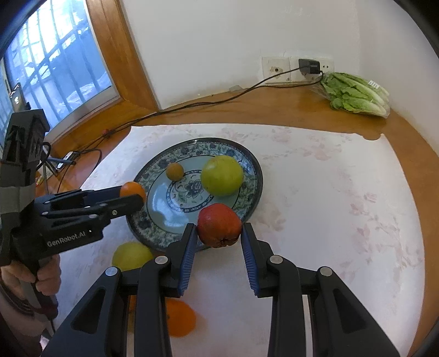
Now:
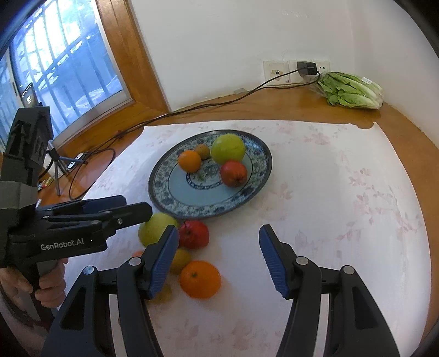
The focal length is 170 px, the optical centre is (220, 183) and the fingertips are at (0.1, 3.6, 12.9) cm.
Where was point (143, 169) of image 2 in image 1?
[125, 178]
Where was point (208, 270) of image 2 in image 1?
[184, 309]
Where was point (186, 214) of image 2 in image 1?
[162, 242]
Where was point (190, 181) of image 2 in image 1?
[170, 200]
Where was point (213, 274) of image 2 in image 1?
[189, 312]
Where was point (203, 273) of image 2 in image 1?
[178, 312]
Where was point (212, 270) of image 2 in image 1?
[187, 310]
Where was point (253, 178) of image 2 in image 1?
[239, 203]
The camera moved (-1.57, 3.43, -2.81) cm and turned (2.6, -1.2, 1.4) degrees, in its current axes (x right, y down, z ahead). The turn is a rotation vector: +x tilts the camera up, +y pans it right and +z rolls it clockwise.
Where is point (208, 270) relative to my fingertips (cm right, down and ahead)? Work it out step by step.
In image 1: (184, 309)
Lens distortion: too large to triangulate
Estimated depth: about 12.6 cm
Right of the camera: about -1.1 cm
Down from the camera: about 7.1 cm
From the fingertips = (right, down, depth) - fingertips = (-1.1, 7.1, 12.6) - (0.1, 3.6, 12.9) = (-1.2, 3.5, -0.3) cm
Between the fingers? no
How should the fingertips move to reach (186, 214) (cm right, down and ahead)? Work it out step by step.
In image 1: (162, 242)
Lens distortion: too large to triangulate
Estimated depth: about 18.5 cm
Right of the camera: about -3.9 cm
Down from the camera: about 3.4 cm
From the fingertips = (right, down, depth) - fingertips = (-3.9, 3.4, 18.5) - (0.1, 3.6, 12.9) = (-4.0, -0.2, 5.6) cm
Between the fingers? no
